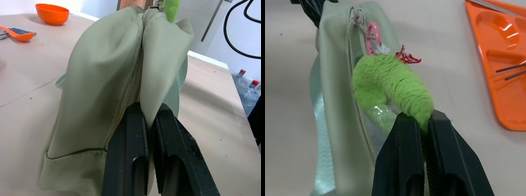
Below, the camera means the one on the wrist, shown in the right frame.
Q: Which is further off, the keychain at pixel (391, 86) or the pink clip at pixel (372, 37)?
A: The pink clip.
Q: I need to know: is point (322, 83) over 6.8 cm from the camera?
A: Yep.
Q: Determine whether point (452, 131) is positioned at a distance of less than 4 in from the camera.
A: Yep.
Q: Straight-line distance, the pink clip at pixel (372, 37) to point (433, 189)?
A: 10.1 cm.
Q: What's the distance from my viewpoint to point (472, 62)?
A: 40.6 cm.
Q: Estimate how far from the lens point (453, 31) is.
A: 43.4 cm.
